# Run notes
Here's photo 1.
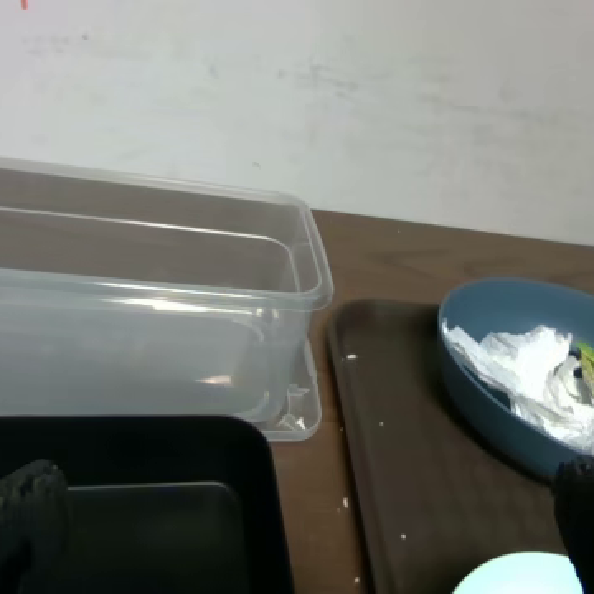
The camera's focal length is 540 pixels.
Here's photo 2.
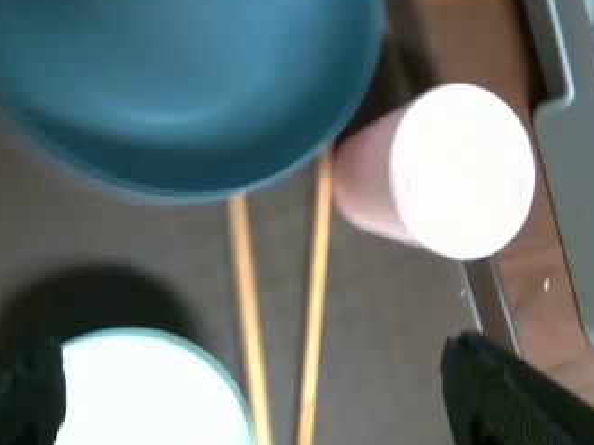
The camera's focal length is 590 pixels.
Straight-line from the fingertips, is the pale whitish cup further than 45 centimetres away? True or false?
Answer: false
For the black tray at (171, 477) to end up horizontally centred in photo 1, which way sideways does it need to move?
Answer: right
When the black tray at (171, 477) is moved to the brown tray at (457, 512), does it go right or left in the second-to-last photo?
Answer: right
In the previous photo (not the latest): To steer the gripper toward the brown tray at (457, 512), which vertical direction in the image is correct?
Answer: down
